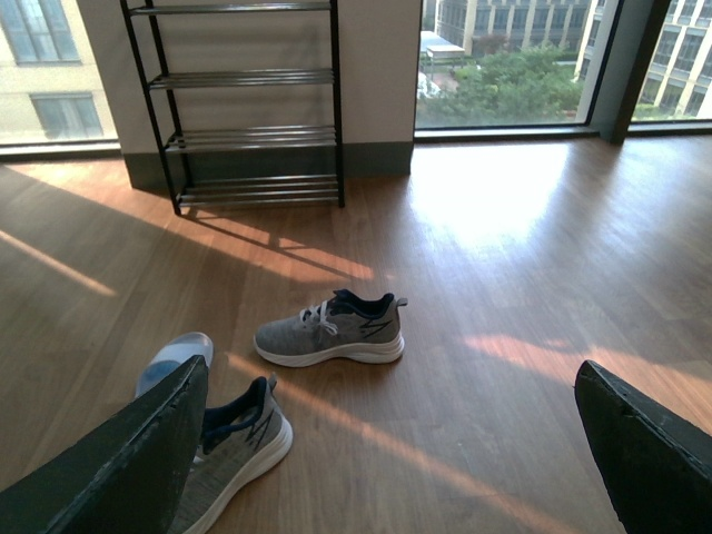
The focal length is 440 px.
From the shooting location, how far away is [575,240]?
45.19 inches

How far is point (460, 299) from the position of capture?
940mm

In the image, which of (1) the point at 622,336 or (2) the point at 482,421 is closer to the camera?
(2) the point at 482,421

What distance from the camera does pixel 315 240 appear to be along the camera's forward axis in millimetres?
1155

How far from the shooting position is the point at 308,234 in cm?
118.4

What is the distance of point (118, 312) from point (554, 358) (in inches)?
33.87

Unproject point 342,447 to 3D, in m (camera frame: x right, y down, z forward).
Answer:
(-0.021, 0.260, 0.653)

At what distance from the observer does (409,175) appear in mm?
1507

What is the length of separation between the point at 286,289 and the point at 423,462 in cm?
48.6

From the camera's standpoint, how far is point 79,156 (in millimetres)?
1571

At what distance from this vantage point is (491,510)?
57.6 cm

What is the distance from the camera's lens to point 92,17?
3.750 feet

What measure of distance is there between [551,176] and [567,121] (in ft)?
1.53

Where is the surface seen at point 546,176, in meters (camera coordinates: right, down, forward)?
(0.652, -0.328, 1.511)

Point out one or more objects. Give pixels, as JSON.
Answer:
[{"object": "dark grey skirting", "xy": [373, 159]}, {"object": "pale wall", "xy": [378, 67]}]

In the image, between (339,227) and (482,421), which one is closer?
(482,421)

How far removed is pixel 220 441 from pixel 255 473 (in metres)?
0.07

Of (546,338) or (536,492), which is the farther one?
(546,338)
